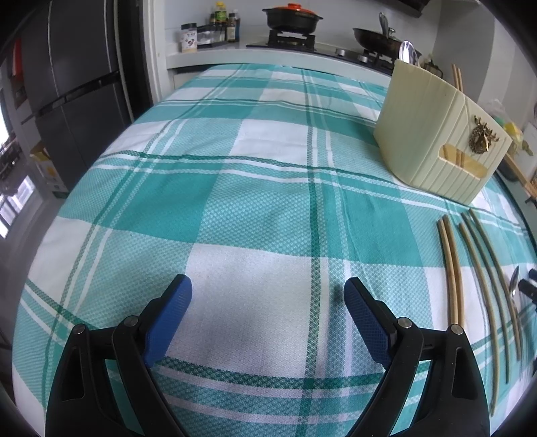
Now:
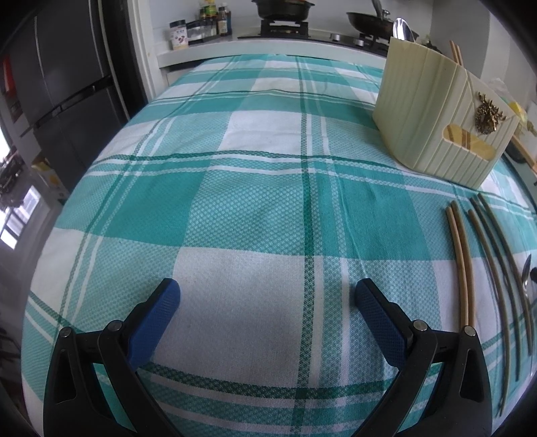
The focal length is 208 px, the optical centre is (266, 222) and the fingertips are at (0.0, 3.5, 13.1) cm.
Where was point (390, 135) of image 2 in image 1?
[389, 152]
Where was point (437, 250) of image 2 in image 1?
[429, 258]
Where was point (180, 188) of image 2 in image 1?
[193, 187]
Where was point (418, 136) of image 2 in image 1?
[415, 154]
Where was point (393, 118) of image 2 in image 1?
[393, 136]
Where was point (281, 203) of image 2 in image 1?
[290, 209]
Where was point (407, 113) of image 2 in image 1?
[407, 133]
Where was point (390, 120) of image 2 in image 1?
[390, 138]
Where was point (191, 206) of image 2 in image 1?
[206, 206]
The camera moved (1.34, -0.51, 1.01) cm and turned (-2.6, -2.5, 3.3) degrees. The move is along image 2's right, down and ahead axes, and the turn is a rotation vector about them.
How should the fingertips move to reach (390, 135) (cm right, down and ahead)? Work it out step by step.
Same point in image 1: (389, 152)
Lens distortion: too large to triangulate
Depth ≈ 18.2 cm
Right of the camera ≈ 13.4 cm
Down from the camera ≈ -9.4 cm
Offset = (right, down, depth) - fingertips = (13.4, -9.4, 18.2) - (0.0, 3.5, 13.1) = (13.4, -12.9, 5.1) cm
Would closing now pinch that exact spot? no
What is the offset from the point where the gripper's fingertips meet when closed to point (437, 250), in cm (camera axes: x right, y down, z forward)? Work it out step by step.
Same point in image 1: (429, 258)
Lens distortion: significant, but it mostly cancels in the depth
Without the rotation = (429, 258) rotated by (2.6, 2.5, -3.3) degrees = (445, 240)
Shift in y = 240 - 250 = -10 px
Pixels from centre = 240 - 222 = 18 px
Depth = (focal length * move down - pixels from centre * move ahead) / shift = (208 * (-0.51) - 18 * 1.01) / (-10) = (-106.08 - 18.18) / (-10) = -124.26 / (-10) = 12.4 cm
Right of the camera ≈ 13.8 cm
Down from the camera ≈ 2.2 cm
Offset = (right, down, depth) - fingertips = (13.8, 2.2, 12.4) - (0.0, 3.5, 13.1) = (13.8, -1.3, -0.7) cm
Would closing now pinch that exact spot? no
